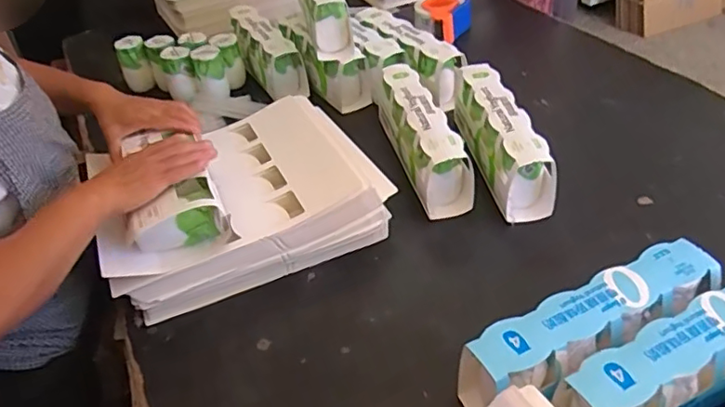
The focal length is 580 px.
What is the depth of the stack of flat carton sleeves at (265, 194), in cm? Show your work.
Endpoints: (101, 274), (381, 170)
Actual size ~ 41.3 cm
Apparent size = sqrt((381 - 101)**2 + (274 - 170)**2) = 299 px
Depth = focal length * actual size / apparent size = 580 * 41.3 / 299 = 80.1 cm
